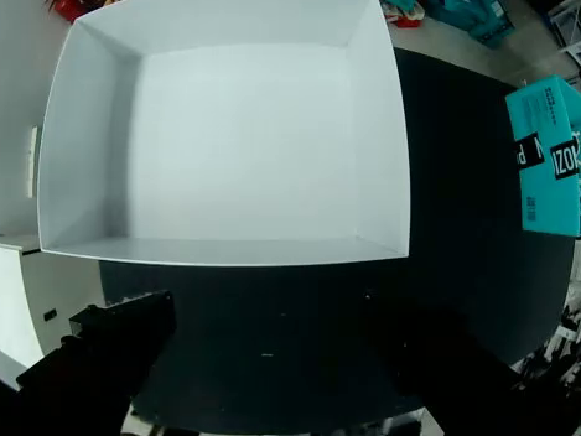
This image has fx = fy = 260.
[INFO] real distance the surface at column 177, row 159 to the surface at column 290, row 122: 0.162 m
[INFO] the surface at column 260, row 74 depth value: 0.329 m
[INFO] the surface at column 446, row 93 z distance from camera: 0.361 m
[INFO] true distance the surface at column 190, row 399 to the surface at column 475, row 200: 0.603 m
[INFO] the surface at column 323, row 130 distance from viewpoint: 0.343 m
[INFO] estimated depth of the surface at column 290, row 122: 0.338 m
